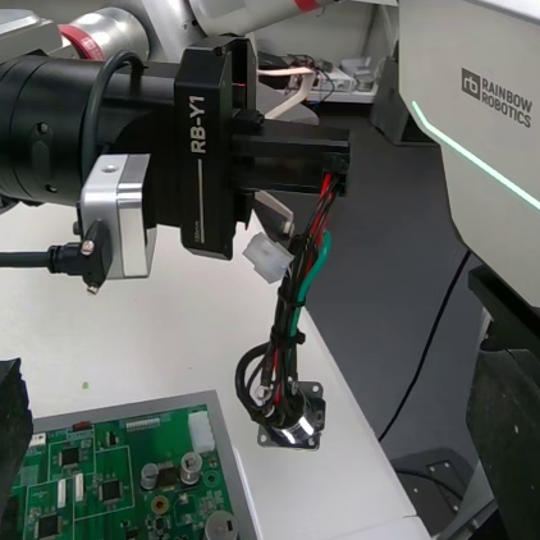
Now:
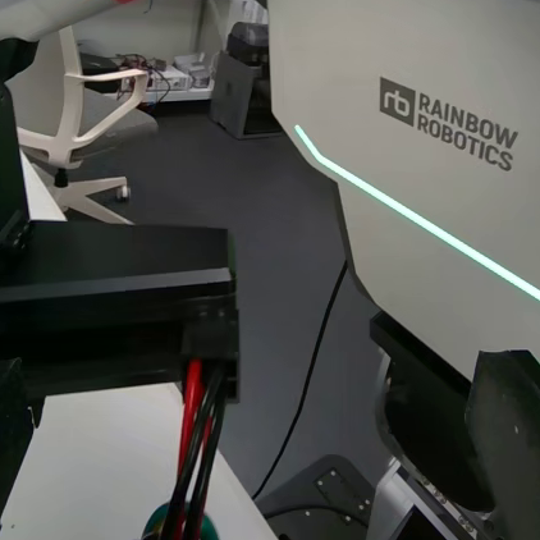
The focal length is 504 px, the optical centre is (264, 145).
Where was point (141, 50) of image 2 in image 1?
[310, 51]
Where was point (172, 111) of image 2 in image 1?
[333, 111]
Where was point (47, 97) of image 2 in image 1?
hidden
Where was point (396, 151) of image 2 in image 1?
[471, 118]
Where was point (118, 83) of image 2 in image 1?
[287, 80]
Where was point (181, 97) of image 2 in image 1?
[343, 99]
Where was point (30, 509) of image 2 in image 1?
[202, 362]
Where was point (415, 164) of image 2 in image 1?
[481, 126]
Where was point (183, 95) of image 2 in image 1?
[346, 97]
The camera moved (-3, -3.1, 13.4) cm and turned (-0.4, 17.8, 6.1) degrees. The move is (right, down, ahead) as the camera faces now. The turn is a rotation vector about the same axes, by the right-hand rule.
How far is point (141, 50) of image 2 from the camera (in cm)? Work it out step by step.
In image 1: (310, 51)
Lens distortion: small
Without the rotation = (310, 51) rotated by (0.4, -17.8, -6.1) degrees = (141, 49)
Shift in y = 49 - 50 = -1 px, too small to triangulate
Estimated depth ≈ 339.5 cm
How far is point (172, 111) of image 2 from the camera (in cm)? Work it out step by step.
In image 1: (333, 111)
Lens distortion: small
Without the rotation = (333, 111) rotated by (0.4, -17.8, -6.1) degrees = (171, 108)
Shift in y = 108 - 111 = -3 px, too small to triangulate
Estimated depth ≈ 363.3 cm
